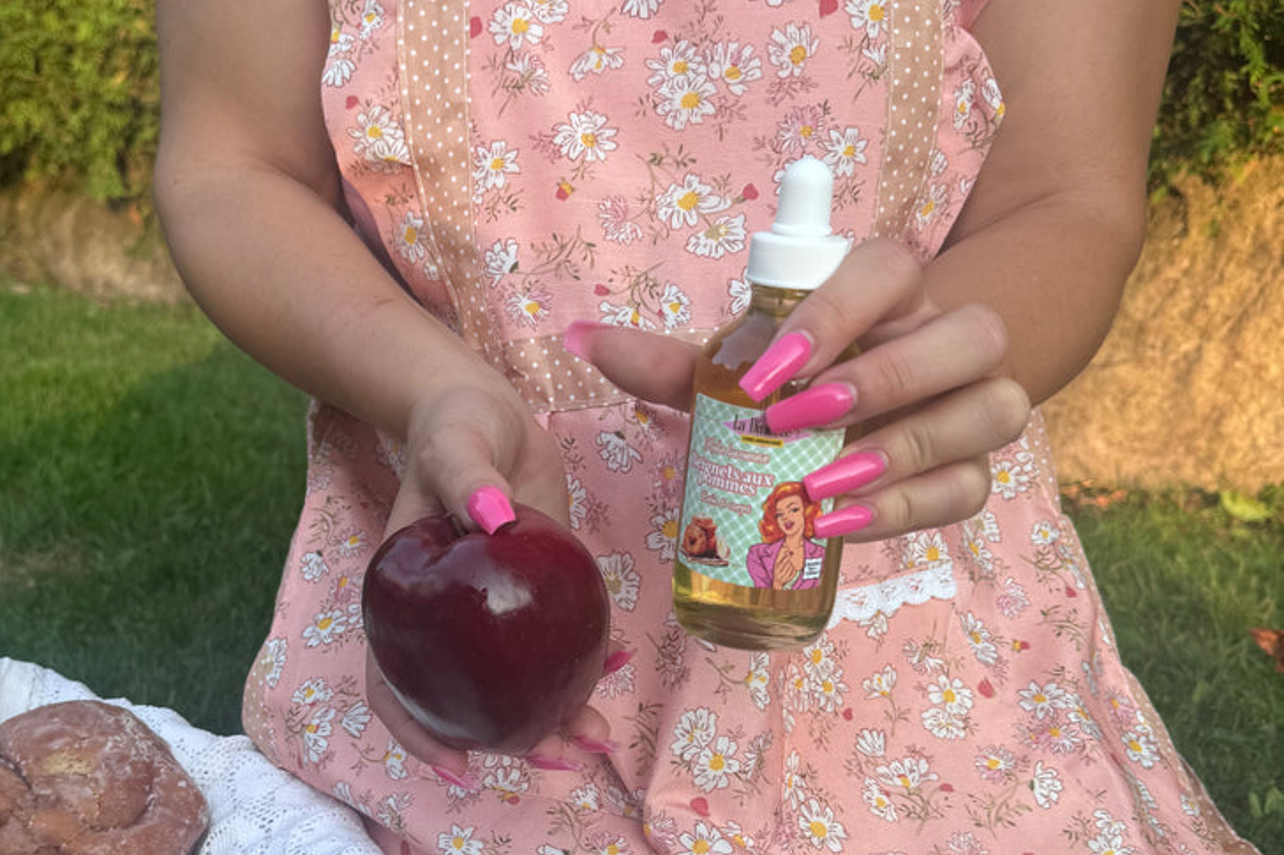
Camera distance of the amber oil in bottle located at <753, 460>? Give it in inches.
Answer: 33.3
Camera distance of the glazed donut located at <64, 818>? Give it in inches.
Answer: 40.3
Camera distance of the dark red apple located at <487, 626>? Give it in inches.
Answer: 33.6
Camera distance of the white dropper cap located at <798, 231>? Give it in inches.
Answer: 32.9
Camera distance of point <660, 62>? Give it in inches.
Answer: 40.2
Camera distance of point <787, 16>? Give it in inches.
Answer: 39.6
